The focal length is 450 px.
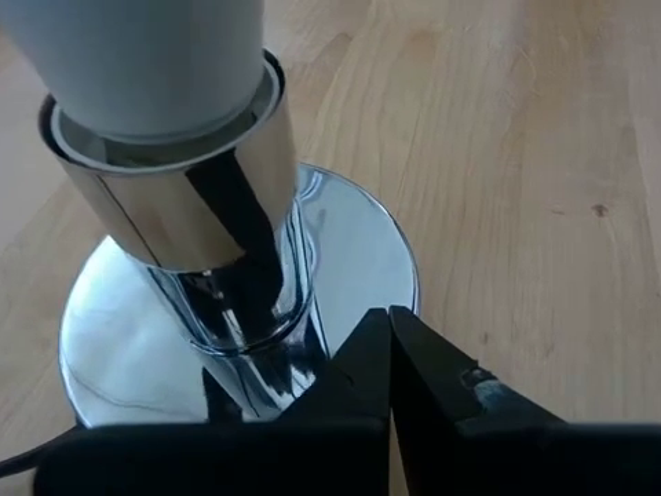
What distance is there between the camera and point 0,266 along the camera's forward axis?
176 mm

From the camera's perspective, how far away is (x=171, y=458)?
0.035 m

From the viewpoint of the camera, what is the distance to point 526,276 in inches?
5.81

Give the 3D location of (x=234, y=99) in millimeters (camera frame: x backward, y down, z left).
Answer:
(-68, -22, 14)

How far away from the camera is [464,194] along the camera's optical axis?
0.170 metres

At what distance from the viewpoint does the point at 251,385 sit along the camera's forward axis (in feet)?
0.393

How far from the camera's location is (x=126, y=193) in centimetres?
6.9

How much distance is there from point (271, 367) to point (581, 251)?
4.41 inches

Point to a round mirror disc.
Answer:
(112, 317)

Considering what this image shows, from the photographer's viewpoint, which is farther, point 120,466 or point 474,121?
point 474,121

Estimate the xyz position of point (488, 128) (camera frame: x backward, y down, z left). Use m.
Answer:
(-0.188, -0.051, -0.068)

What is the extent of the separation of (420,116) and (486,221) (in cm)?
6.1

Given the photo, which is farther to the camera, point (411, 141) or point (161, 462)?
point (411, 141)

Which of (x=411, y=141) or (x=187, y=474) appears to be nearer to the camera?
(x=187, y=474)

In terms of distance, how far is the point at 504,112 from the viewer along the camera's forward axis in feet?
0.630

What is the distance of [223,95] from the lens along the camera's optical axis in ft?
0.217

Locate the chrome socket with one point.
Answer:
(200, 194)

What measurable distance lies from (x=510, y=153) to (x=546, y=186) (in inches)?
0.83
